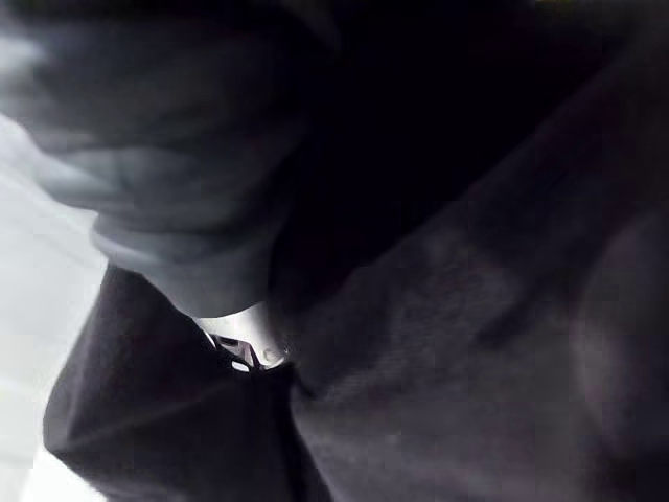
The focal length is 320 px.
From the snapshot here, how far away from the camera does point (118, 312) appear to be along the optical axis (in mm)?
82

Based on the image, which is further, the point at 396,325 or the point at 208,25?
the point at 396,325

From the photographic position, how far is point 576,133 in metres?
0.07

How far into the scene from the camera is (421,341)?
0.08m

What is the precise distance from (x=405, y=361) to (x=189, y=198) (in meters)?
0.06

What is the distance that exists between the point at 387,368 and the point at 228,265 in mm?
46

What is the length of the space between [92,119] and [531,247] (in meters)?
0.09

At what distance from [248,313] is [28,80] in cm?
5.6

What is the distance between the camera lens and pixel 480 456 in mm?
67

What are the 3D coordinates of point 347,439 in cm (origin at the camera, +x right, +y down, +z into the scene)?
(0.5, 4.5, 8.0)

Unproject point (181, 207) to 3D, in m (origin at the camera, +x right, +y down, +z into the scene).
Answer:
(-0.026, -0.010, 0.057)

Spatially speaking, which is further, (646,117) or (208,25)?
(646,117)

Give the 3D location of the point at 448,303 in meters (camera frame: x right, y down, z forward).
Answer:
(0.029, 0.010, 0.076)

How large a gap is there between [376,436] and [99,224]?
0.08 m

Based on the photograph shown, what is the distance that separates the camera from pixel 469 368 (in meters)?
0.07

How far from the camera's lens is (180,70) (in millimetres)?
43

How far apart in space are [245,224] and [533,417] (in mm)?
72

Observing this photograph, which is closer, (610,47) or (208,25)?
(208,25)

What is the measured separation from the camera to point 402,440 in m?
0.07

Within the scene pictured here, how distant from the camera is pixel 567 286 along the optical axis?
6.9 centimetres

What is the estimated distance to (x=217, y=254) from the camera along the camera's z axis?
2.65 inches
